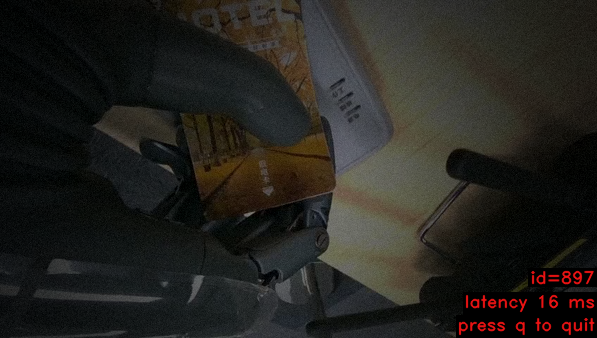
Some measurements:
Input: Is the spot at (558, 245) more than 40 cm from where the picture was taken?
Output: no
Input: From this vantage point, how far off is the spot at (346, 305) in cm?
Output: 187.9 cm
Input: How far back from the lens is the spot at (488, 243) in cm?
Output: 22.4 cm
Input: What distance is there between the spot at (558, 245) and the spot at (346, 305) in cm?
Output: 186.0 cm
